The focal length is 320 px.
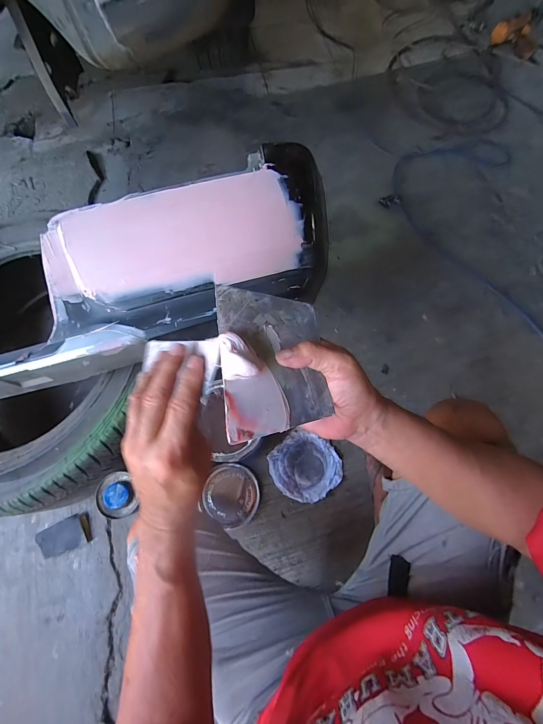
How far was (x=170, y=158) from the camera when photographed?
4.277ft

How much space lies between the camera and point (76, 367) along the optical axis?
1.796 feet

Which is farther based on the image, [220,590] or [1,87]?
[1,87]

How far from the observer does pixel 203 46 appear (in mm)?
1272

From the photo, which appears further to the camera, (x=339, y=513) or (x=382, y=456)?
(x=339, y=513)

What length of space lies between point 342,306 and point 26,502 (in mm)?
909

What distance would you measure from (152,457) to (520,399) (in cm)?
108.6

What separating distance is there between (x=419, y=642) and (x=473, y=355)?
906mm

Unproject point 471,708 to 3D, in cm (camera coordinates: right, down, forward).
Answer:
(13.8, 24.0, 22.3)

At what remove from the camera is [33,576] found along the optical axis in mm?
793

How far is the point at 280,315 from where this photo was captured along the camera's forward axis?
311 mm

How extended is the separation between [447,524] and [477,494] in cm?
11.6

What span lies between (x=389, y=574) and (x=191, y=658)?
279 mm

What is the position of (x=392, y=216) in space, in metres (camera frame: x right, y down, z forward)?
(0.420, -0.507, 1.120)

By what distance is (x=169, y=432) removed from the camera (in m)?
0.27

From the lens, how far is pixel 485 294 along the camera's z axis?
3.490ft

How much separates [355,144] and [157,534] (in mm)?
1469

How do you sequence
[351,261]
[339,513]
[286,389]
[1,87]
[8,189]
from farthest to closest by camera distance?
[1,87]
[8,189]
[351,261]
[339,513]
[286,389]

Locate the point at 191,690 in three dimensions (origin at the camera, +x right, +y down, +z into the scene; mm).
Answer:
(-74, 305, 298)

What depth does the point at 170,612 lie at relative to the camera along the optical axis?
0.982 feet

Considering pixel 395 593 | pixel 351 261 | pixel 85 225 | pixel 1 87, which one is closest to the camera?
pixel 395 593

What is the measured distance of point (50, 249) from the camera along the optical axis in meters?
0.49

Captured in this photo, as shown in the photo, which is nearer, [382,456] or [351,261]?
[382,456]
